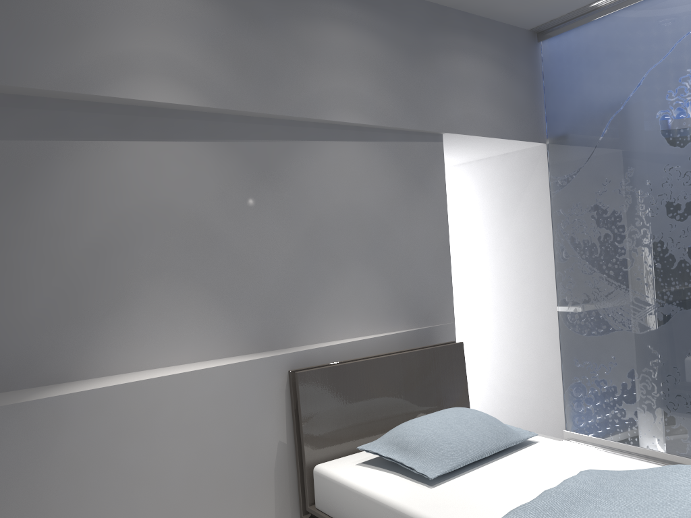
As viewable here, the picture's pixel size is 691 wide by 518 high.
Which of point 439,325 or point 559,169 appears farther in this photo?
point 559,169

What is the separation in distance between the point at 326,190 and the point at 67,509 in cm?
176

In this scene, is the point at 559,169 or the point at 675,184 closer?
the point at 675,184

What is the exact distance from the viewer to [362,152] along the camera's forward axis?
3.15 meters

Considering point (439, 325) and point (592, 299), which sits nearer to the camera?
point (439, 325)

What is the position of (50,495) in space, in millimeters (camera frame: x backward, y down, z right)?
(-2025, 800, -997)

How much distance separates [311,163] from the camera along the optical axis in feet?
9.74

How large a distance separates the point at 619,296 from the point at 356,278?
1.70 metres

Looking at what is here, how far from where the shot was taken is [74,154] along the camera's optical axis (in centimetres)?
235

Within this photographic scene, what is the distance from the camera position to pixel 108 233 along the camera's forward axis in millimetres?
2409

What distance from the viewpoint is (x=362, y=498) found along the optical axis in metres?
2.29

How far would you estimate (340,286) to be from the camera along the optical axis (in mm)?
3036

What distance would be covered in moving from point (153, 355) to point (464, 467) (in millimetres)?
1363

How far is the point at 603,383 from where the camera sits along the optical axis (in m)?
3.75

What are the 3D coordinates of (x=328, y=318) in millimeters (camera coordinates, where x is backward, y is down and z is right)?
(-2988, 298, -86)

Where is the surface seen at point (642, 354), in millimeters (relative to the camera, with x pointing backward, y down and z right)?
(-3537, 564, 1753)

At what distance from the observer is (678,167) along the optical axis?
3.31 metres

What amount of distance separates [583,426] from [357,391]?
1906 millimetres

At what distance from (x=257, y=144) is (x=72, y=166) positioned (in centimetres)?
82

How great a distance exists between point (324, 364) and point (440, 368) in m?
0.67

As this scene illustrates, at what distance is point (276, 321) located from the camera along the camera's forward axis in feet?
9.26

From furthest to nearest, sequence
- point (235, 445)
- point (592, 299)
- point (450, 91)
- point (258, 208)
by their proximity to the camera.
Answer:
1. point (592, 299)
2. point (450, 91)
3. point (258, 208)
4. point (235, 445)

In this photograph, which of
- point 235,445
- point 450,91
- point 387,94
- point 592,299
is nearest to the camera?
point 235,445
